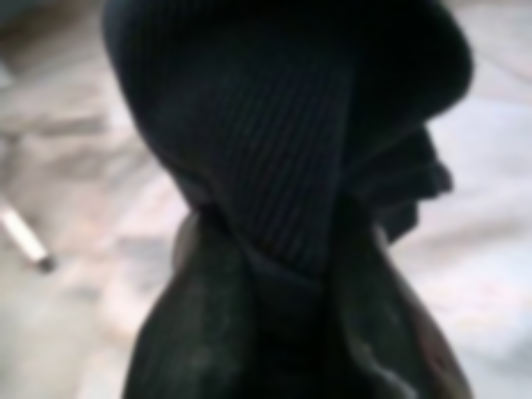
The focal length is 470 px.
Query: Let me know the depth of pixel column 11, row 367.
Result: 32 inches
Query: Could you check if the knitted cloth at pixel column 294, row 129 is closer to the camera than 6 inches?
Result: yes
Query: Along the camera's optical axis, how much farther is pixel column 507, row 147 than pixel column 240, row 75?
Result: 34 inches
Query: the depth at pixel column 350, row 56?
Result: 3 inches
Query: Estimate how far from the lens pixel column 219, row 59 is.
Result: 3 inches
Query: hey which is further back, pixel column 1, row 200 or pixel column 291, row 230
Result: pixel column 1, row 200
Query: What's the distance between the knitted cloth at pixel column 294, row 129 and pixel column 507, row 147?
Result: 39 inches
